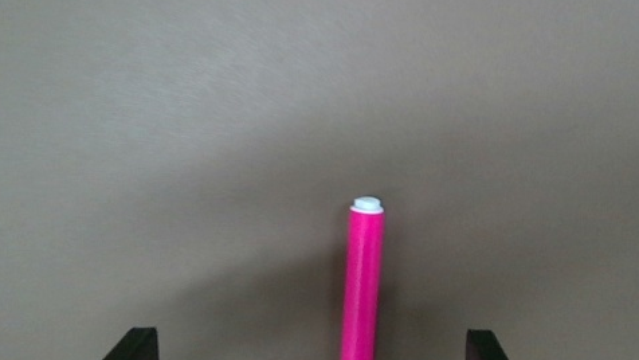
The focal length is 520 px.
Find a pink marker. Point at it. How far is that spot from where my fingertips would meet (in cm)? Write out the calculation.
Where the fingertips would meet: at (313, 341), depth ~ 16.4 cm
Pink marker: at (367, 212), depth ~ 22.9 cm
Ahead = object depth - fingertip depth = 22.9 - 16.4 = 6.5 cm
Right of the fingertips ~ 1.9 cm
Down from the fingertips ~ -3.2 cm
Straight-line distance = sqrt(ahead**2 + right**2 + down**2) = sqrt(6.5**2 + 1.9**2 + (-3.2)**2) = 7.5 cm
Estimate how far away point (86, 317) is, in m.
0.235
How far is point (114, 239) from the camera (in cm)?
23.4
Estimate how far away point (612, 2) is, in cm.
25.2
